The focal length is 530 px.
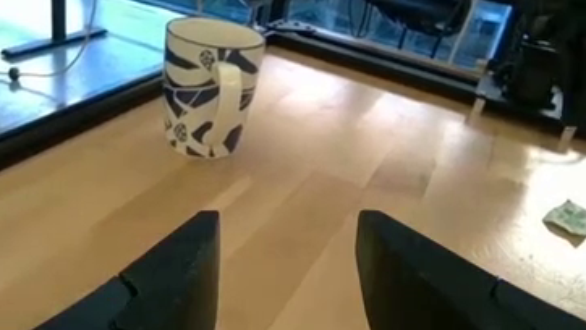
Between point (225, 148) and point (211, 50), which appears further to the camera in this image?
point (225, 148)

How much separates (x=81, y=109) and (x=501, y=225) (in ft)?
1.280

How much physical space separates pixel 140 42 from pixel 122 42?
11.4 cm

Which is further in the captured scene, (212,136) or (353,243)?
(212,136)

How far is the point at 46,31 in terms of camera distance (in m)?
3.153

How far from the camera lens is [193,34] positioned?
430mm

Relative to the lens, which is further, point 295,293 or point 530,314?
point 295,293

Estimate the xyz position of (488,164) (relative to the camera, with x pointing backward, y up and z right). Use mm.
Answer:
(-585, 2, 204)

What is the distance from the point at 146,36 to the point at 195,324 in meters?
3.494

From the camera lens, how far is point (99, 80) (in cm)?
270.3

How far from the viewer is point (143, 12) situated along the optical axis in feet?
12.088

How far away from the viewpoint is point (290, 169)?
1.594 feet

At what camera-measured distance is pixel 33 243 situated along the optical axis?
0.327 m

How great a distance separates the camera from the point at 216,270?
0.095 metres

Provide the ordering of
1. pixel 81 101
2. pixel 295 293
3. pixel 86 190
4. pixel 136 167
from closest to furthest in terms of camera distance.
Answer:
pixel 295 293, pixel 86 190, pixel 136 167, pixel 81 101

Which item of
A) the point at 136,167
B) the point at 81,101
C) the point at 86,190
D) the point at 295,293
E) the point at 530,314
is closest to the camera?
the point at 530,314

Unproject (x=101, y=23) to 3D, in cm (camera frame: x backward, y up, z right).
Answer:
(-336.4, 95.6, -129.6)

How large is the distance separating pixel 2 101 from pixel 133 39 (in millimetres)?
1185

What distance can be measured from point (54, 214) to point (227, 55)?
0.587ft

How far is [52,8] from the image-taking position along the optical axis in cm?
286.4

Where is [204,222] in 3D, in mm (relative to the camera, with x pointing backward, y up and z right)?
(-98, -11, -17)

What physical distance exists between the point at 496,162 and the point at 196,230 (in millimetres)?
552

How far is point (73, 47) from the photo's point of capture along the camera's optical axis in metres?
3.008
